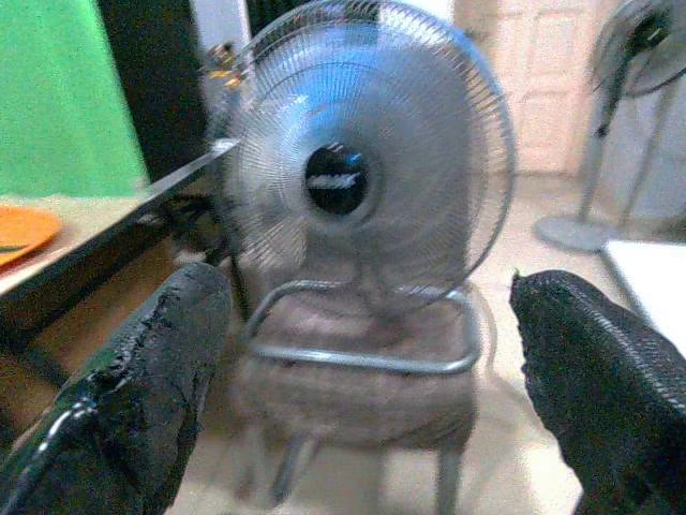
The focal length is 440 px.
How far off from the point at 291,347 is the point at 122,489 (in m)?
0.625

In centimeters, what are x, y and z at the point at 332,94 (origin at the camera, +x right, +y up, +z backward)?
(-1.1, 18.6, -50.5)

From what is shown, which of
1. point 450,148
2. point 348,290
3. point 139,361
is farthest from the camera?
point 348,290

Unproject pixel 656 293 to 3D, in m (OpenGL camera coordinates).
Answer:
(0.252, -0.032, -0.342)

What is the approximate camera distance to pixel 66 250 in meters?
0.471

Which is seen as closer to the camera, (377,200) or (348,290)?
(377,200)

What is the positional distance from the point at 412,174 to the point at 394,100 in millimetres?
87

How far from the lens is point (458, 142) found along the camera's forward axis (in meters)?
0.502

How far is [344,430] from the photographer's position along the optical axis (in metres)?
0.640

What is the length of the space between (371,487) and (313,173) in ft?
2.166

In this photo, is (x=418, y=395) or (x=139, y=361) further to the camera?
(x=418, y=395)

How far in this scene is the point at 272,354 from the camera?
65.9 centimetres

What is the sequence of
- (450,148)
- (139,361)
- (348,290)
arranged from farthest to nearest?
(348,290), (450,148), (139,361)

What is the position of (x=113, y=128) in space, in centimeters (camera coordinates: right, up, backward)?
(-28.7, 15.7, -53.6)

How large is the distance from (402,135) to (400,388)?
0.341m

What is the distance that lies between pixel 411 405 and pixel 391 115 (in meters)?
0.383

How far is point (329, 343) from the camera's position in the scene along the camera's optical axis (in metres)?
0.665

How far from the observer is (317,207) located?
530 millimetres

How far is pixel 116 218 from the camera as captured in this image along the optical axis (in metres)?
0.531

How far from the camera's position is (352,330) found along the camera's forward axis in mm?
683

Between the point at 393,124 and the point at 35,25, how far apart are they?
16.92 inches

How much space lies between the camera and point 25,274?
0.432 m

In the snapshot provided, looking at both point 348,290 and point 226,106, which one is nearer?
point 226,106
